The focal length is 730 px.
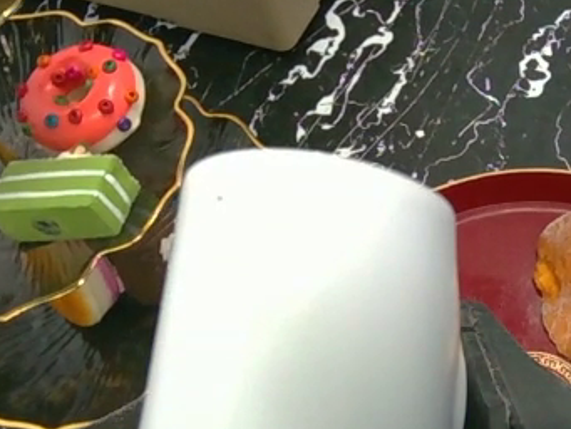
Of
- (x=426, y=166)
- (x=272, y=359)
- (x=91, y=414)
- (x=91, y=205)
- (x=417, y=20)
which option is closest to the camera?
(x=272, y=359)

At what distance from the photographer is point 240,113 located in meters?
0.58

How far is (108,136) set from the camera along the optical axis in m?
0.41

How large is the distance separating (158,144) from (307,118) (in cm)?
18.0

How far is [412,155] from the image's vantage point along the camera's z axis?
517 mm

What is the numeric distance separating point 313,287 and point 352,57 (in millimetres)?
517

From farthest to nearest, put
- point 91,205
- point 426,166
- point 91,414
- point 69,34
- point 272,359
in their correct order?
point 426,166 > point 91,414 > point 69,34 > point 91,205 > point 272,359

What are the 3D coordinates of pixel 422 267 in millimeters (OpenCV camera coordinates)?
(17, 7, 90)

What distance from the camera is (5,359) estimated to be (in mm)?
510

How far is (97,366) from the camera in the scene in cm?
49.5

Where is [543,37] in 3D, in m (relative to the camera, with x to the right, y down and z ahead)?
(0.198, -0.137, 0.536)

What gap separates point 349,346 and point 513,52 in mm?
505

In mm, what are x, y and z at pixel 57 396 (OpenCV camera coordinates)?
(-141, 115, 488)

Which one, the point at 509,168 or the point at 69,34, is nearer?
the point at 69,34

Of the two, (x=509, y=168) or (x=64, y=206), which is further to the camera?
(x=509, y=168)

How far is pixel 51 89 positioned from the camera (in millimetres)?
424

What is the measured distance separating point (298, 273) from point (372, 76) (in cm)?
49.8

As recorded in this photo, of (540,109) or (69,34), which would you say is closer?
(69,34)

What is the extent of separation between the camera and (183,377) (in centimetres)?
8.1

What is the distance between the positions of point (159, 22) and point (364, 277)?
608 mm

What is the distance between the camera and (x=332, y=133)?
54.7cm

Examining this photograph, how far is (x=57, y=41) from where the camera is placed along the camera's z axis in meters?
0.44

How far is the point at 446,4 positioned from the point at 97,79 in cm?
29.8
